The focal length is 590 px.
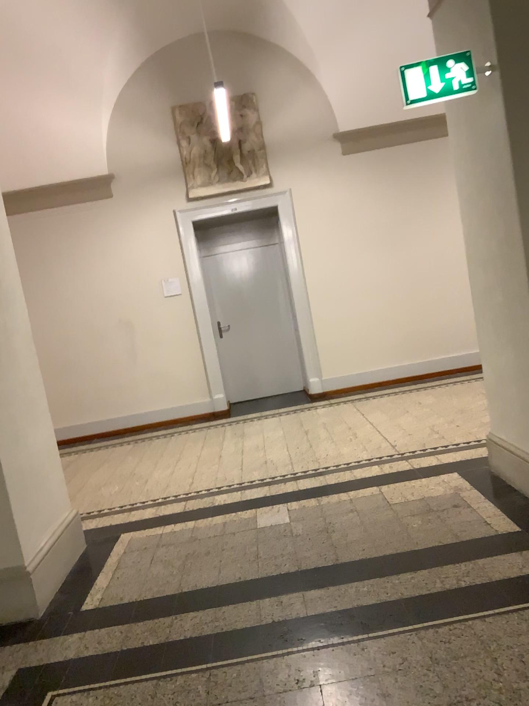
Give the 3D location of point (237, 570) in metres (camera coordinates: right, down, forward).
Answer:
(-0.13, 1.14, 2.96)

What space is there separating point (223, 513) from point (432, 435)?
6.00 feet

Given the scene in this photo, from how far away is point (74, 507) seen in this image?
4340mm

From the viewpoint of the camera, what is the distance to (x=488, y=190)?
10.3 feet

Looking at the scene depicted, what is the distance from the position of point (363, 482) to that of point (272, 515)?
0.69 metres

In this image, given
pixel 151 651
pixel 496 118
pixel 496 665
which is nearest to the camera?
pixel 496 665

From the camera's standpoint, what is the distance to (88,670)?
92.6 inches

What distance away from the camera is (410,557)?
110 inches

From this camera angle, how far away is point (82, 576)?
3203 mm

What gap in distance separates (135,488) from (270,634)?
249cm

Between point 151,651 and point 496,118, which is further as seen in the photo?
point 496,118

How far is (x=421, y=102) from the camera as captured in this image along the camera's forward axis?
2984 mm

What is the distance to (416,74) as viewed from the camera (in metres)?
2.88

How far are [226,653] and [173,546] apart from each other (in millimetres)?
1151

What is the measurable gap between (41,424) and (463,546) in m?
2.34

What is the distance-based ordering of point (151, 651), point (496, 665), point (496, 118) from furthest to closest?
point (496, 118), point (151, 651), point (496, 665)

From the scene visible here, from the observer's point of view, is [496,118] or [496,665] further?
[496,118]

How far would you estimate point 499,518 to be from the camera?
3.03 m

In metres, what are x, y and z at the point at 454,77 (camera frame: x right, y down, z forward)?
(0.94, -1.31, 2.88)

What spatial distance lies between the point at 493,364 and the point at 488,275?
525mm

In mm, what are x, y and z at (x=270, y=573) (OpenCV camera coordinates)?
(33, 1120, 2883)

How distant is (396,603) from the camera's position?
2.43 m
